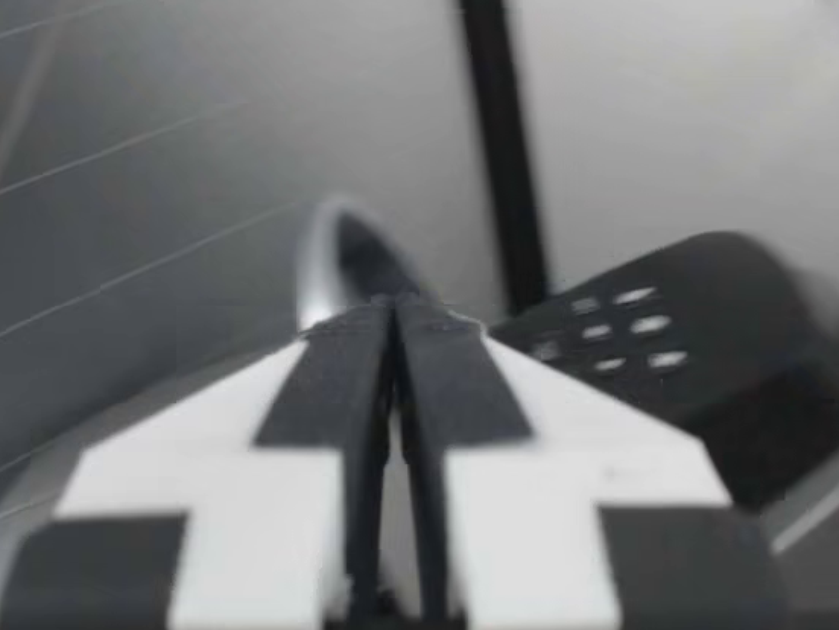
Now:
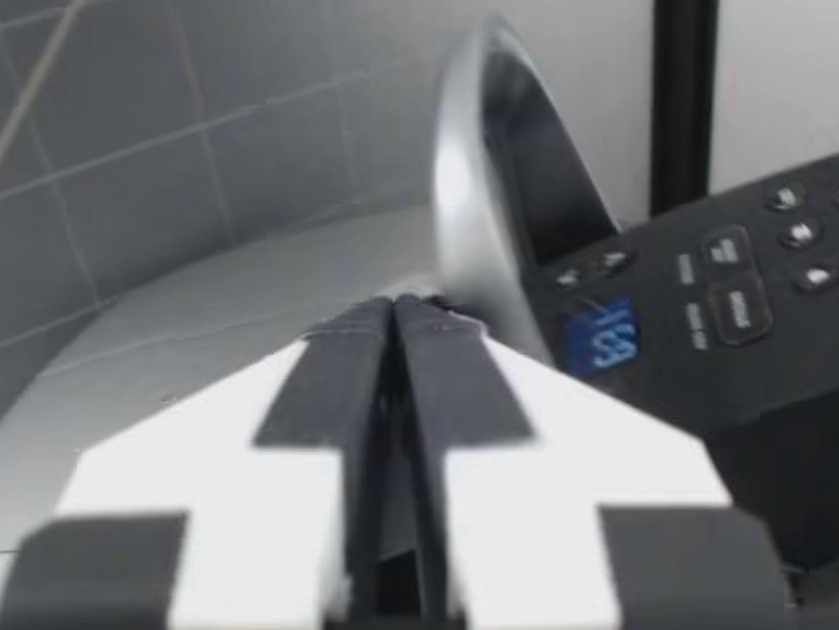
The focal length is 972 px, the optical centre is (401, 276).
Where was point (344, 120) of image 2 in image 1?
[227, 270]
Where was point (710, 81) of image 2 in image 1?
[539, 200]
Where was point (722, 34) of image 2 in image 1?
[544, 160]
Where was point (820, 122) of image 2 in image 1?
[639, 223]
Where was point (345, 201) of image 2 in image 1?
[235, 339]
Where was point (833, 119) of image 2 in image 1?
[650, 219]
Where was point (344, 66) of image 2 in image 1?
[222, 223]
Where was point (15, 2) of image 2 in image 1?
out of view
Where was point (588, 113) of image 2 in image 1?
[439, 238]
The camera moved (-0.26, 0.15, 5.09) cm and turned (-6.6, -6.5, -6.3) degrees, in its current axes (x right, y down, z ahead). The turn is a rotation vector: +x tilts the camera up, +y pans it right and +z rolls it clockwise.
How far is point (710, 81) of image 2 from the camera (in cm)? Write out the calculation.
In image 1: (539, 200)
Lens distortion: small
Corrected for the turn = (539, 200) rotated by (6.6, 6.5, 6.3) degrees = (671, 105)
Parallax in x = 671 - 710 = -39 px
Pixels from centre = 671 - 401 = 270 px
Depth = (focal length × move right - pixels from centre × move ahead) / parallax = (972 × (-0.26) - 270 × 5.09) / (-39) = (-252.72 - 1374.3) / (-39) = -1627.02 / (-39) = 41.7 cm
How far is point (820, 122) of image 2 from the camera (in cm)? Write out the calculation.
In image 1: (639, 223)
Lens distortion: small
Corrected for the turn = (639, 223) rotated by (6.6, 6.5, 6.3) degrees = (774, 140)
Parallax in x = 774 - 820 = -46 px
Pixels from centre = 774 - 401 = 373 px
Depth = (focal length × move right - pixels from centre × move ahead) / parallax = (972 × (-0.26) - 373 × 5.09) / (-46) = (-252.72 - 1898.57) / (-46) = -2151.29 / (-46) = 46.8 cm
